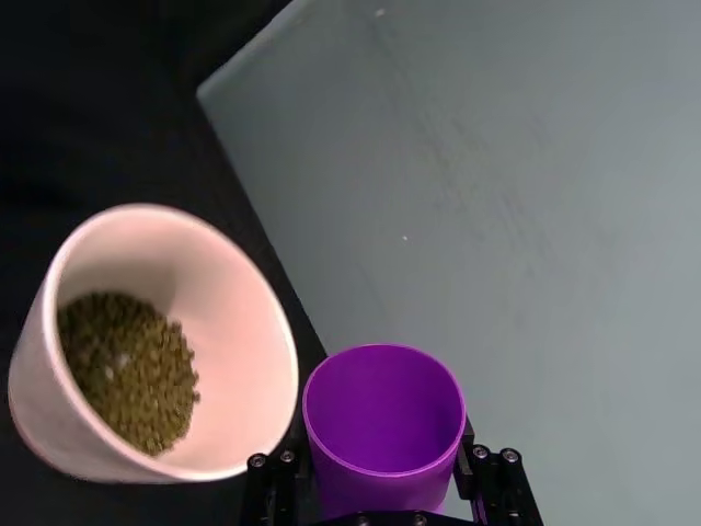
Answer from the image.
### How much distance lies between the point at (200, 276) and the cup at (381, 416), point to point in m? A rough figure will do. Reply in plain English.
My estimate is 0.14 metres.

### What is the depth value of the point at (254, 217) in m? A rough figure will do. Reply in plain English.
It's about 0.43 metres away.

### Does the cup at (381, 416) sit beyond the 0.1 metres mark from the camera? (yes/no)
yes

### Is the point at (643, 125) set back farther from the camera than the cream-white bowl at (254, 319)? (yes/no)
yes

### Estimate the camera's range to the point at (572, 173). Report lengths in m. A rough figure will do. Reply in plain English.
Looks like 0.59 metres.

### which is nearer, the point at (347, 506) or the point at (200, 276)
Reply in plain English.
The point at (347, 506) sits closer.

